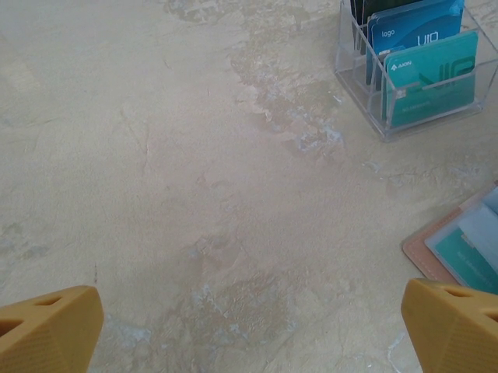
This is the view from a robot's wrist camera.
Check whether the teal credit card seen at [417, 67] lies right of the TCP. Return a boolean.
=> true
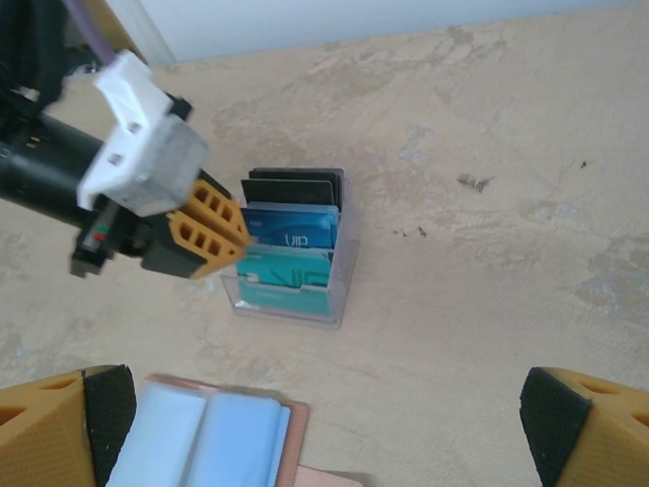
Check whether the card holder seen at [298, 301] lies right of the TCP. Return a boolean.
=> false
